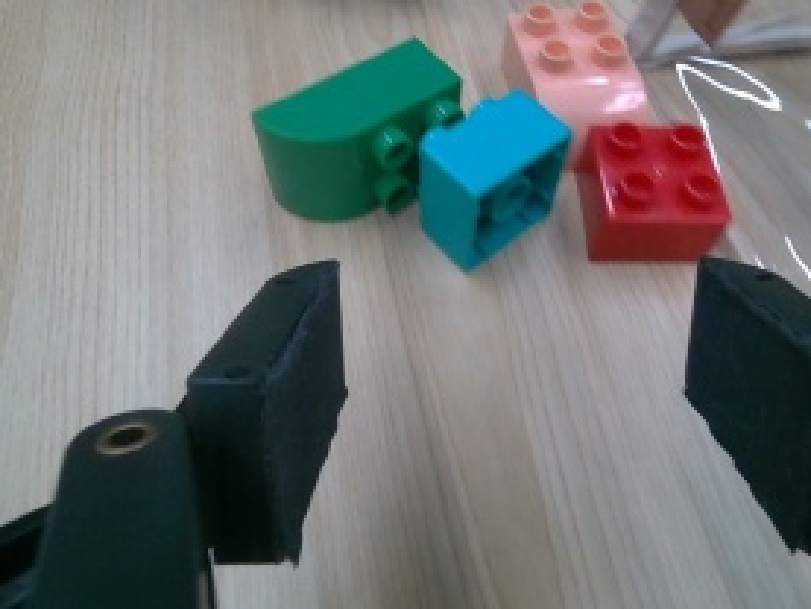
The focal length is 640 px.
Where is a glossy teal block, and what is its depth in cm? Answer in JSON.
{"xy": [490, 159], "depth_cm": 14.3}
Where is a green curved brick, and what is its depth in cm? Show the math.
Location: (344, 130)
Endpoints: (273, 185), (457, 99)
Apparent span = √((457 − 273)² + (185 − 99)²) = 203 px
Physical span ≈ 5.0 cm
Depth = focal length × physical span ÷ apparent span = 640 × 5.0 ÷ 203 = 15.8 cm
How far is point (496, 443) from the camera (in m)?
0.140
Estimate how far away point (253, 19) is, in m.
0.211
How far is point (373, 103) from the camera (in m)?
0.149
